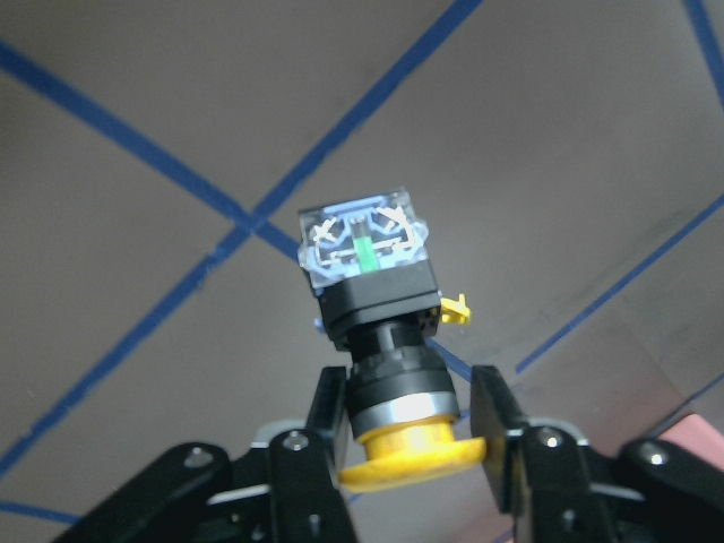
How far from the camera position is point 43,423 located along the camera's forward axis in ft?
0.914

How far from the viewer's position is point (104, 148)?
0.220 metres

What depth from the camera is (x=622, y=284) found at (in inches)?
14.96

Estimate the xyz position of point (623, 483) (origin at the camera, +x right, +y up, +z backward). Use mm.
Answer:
(49, -41, -102)

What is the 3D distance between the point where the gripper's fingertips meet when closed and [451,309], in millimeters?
30

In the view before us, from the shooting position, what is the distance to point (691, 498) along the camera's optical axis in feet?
0.301

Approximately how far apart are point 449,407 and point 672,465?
4.9 cm

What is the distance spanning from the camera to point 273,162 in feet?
0.811

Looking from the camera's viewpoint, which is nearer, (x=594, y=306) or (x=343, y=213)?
(x=343, y=213)

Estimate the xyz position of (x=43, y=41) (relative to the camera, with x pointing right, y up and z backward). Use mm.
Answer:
(-122, 85, -195)

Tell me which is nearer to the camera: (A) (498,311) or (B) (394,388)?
(B) (394,388)

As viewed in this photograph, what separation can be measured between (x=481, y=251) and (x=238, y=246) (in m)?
0.144

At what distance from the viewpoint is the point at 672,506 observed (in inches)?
3.61

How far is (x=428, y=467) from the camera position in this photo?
0.123 metres

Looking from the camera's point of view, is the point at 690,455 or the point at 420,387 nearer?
the point at 690,455

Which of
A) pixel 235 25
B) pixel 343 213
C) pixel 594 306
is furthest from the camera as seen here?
pixel 594 306

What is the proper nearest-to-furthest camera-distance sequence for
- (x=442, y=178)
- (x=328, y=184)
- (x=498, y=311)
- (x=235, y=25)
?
(x=235, y=25) → (x=328, y=184) → (x=442, y=178) → (x=498, y=311)

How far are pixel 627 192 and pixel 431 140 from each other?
0.148 m

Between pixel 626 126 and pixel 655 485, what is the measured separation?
0.262 metres

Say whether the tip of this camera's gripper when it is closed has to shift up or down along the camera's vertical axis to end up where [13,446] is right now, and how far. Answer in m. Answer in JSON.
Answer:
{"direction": "down", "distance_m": 0.055}

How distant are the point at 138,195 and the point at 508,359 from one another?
0.268 meters

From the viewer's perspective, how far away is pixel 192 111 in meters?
0.224

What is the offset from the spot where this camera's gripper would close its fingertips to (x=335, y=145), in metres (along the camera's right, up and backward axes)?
(-0.029, 0.098, -0.094)

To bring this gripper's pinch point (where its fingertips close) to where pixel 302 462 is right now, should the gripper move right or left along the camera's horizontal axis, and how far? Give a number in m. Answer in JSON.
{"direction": "left", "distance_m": 0.025}

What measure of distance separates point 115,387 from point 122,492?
0.680 ft

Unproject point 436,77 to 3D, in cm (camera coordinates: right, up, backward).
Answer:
(3.1, 9.2, -25.3)

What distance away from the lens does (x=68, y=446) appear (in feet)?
0.955
